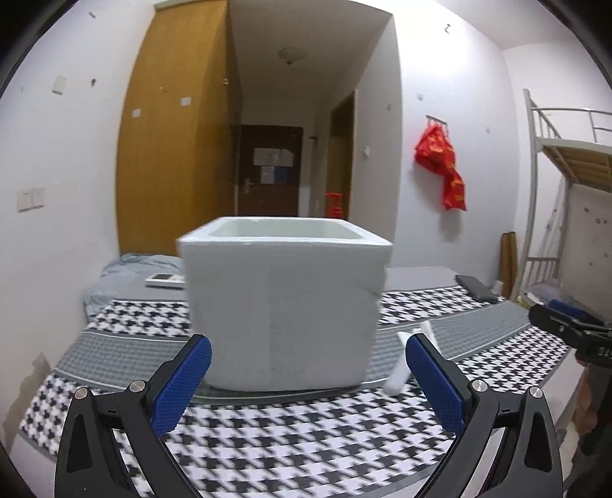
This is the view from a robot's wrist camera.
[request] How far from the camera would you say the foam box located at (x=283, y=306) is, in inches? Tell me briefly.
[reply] 7.6 inches from the camera.
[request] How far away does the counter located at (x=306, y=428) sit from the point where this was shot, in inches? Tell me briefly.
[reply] Maybe 7.2 inches.
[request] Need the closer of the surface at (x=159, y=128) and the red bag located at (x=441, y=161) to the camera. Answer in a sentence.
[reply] It's the surface at (x=159, y=128).
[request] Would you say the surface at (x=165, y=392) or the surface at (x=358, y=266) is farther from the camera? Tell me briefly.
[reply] Probably the surface at (x=358, y=266).
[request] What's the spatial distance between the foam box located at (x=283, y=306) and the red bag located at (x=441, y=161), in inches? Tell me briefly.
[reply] Around 60.8 inches, point to point.
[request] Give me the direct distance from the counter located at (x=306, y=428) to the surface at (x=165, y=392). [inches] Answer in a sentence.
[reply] They're about 6.6 inches apart.
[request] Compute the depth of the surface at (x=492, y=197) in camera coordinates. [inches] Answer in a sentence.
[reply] It's 61.0 inches away.
